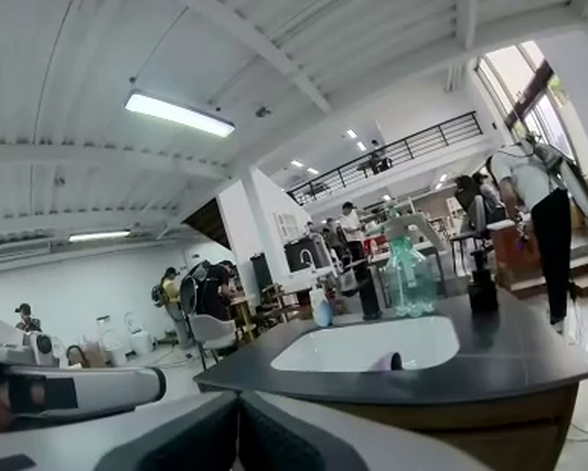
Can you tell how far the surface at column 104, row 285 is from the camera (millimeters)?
3639 mm.
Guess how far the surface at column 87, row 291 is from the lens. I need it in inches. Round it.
130 in.
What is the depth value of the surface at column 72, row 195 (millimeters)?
2355 mm.
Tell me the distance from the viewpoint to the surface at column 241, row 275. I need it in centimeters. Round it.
398 cm.
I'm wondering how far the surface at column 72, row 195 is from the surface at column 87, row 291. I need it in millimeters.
2222 mm.
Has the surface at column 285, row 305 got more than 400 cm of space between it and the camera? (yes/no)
No.
